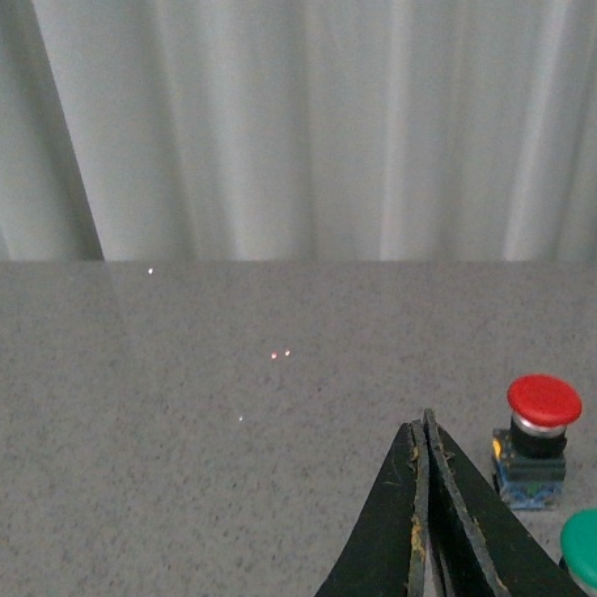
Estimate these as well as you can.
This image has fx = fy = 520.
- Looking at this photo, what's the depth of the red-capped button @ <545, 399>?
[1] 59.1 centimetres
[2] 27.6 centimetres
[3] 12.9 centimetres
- [2]
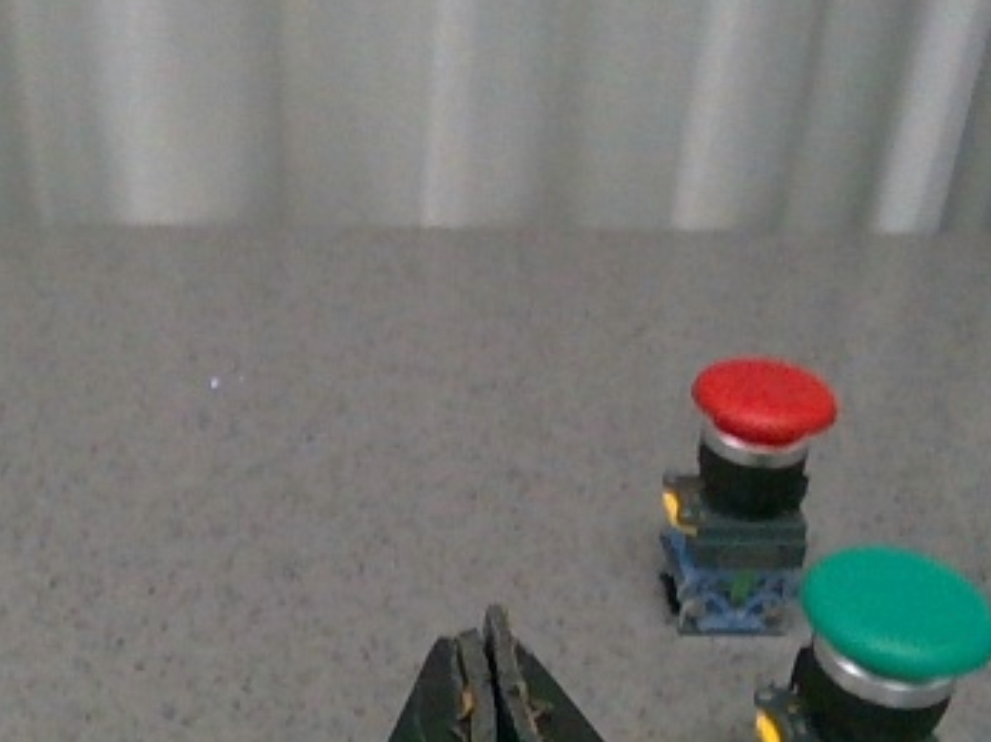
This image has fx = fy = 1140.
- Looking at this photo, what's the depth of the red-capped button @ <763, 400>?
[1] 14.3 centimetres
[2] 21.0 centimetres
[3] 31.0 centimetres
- [3]
